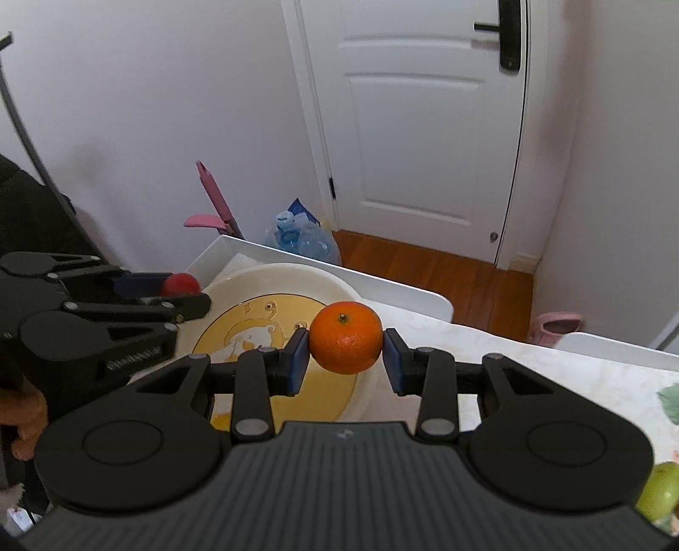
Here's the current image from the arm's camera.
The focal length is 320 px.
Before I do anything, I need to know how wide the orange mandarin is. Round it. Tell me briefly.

My estimate is 3 centimetres.

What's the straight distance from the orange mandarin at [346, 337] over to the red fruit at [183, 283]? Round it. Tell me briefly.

It's about 14 centimetres.

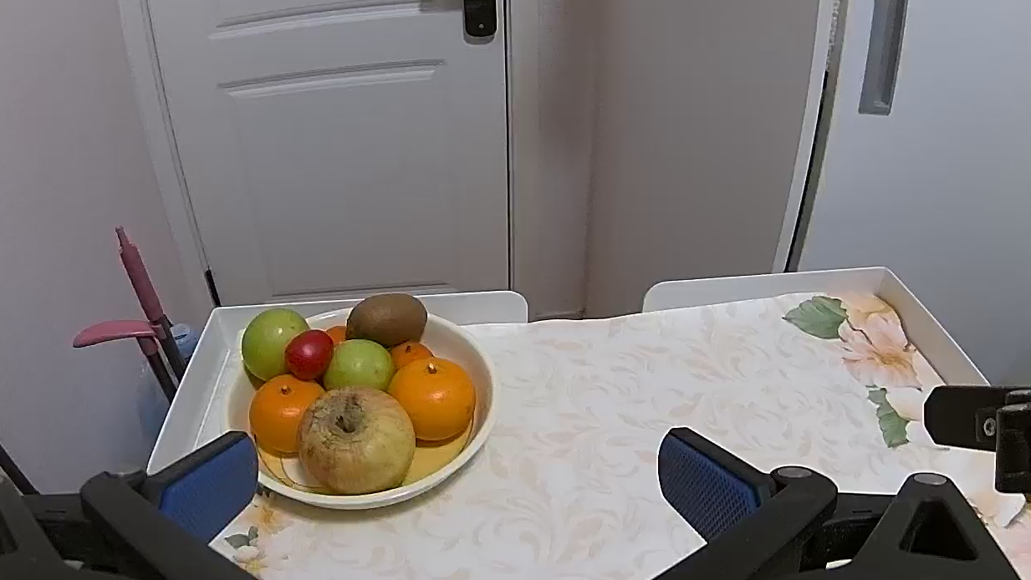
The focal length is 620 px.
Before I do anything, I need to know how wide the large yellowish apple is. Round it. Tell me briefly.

My estimate is 7 centimetres.

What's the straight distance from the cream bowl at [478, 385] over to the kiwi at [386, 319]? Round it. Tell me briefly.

It's about 8 centimetres.

